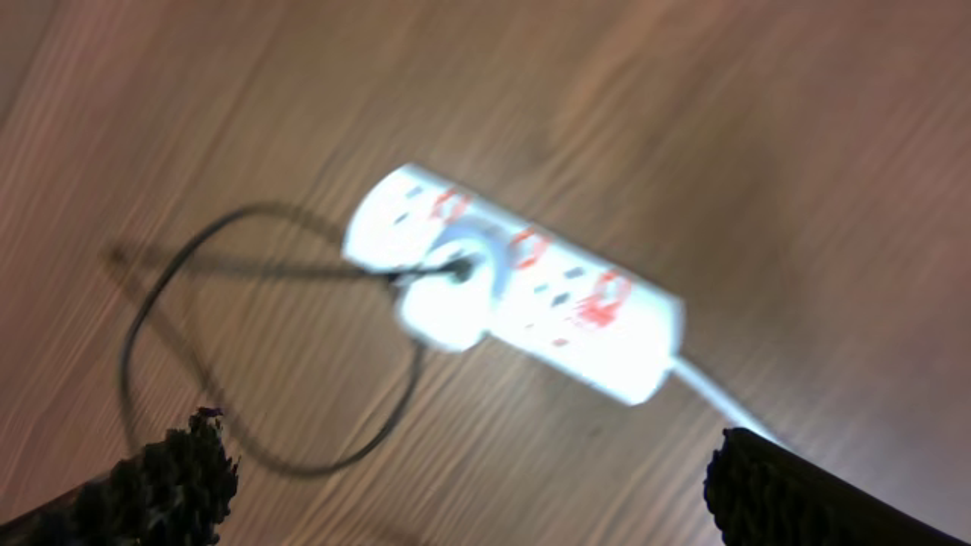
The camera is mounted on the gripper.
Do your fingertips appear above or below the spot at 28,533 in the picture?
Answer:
Above
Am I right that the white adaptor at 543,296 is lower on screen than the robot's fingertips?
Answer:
Nope
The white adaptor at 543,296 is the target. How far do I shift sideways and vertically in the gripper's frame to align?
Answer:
Right: 3.5 cm, then down: 6.2 cm
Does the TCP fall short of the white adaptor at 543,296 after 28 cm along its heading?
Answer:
Nope
